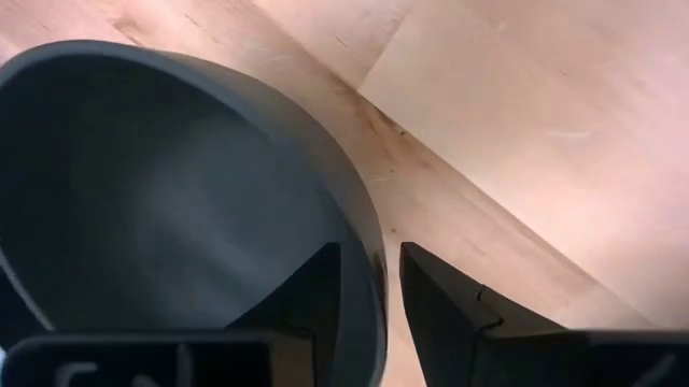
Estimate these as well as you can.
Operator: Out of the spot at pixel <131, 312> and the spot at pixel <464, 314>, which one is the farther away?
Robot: spot at pixel <131, 312>
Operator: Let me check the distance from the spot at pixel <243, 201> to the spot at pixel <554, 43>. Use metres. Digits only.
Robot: 0.143
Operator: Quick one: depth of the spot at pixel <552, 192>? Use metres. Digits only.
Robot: 0.148
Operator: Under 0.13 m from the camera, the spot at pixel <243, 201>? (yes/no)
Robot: no
